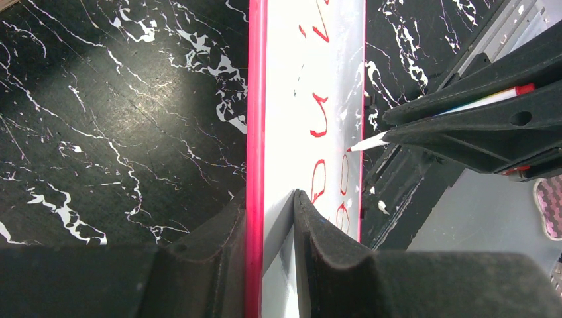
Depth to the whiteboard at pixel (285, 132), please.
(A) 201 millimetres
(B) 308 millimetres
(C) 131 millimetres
C
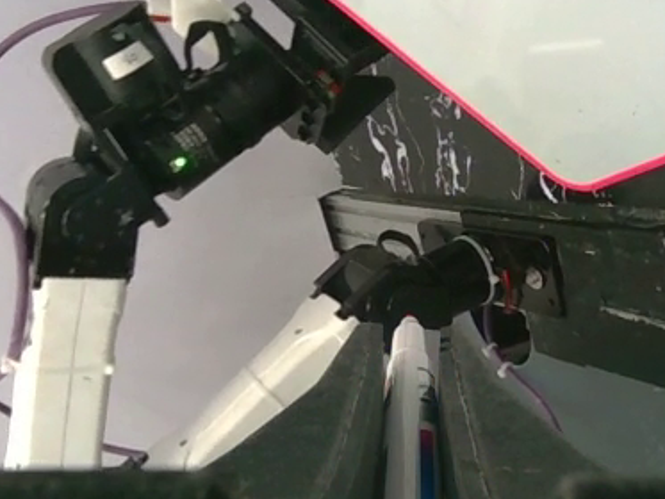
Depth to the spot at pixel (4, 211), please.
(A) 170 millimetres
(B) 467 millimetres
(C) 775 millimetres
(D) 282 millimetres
C
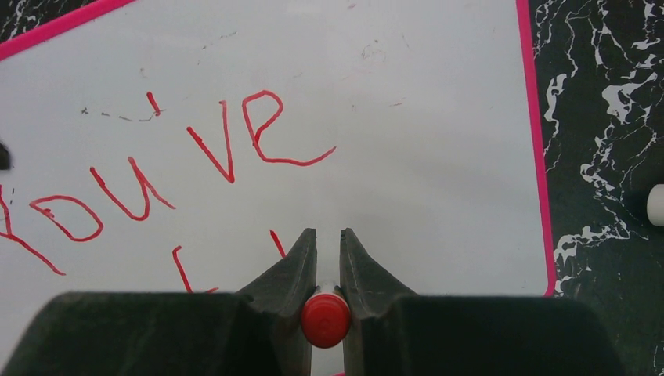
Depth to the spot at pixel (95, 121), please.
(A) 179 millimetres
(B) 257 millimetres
A
